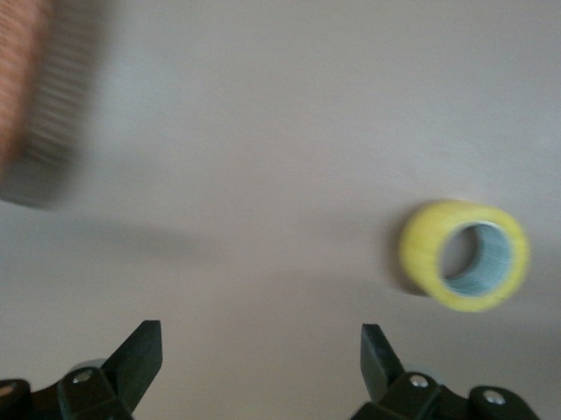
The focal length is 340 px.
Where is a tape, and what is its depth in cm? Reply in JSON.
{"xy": [495, 273], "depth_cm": 35.1}
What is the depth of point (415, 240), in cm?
35.0
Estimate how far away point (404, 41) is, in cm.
33.7
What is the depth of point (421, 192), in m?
0.363
